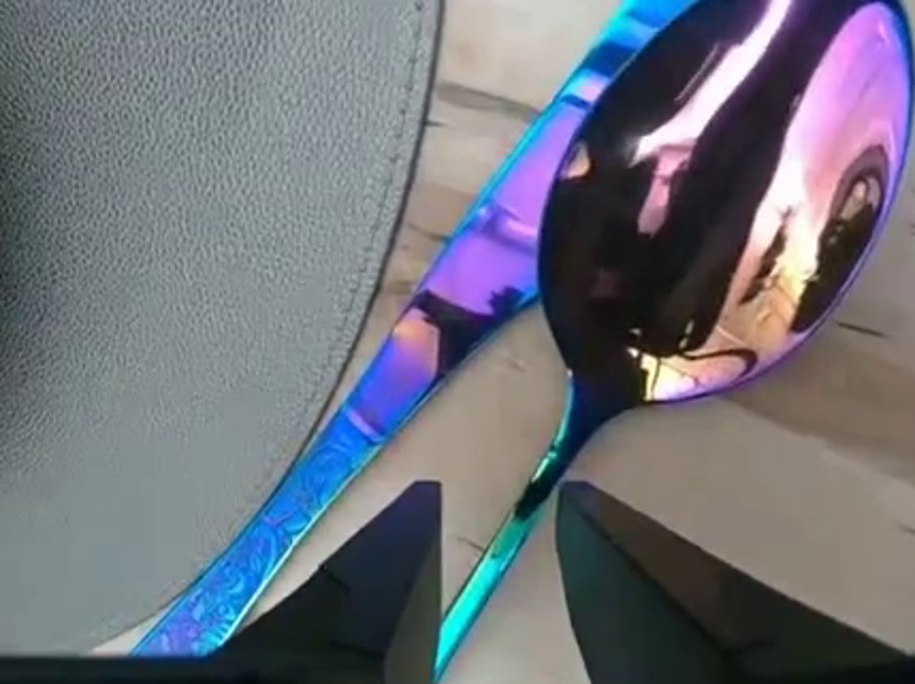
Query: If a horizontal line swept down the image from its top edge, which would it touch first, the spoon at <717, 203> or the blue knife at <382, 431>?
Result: The spoon
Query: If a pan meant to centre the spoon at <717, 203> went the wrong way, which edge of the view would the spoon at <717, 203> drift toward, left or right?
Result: Right
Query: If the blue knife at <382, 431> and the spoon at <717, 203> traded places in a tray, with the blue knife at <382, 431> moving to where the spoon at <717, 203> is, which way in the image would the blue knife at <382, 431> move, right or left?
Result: Right
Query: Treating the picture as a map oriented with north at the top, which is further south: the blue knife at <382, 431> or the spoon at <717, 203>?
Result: The blue knife
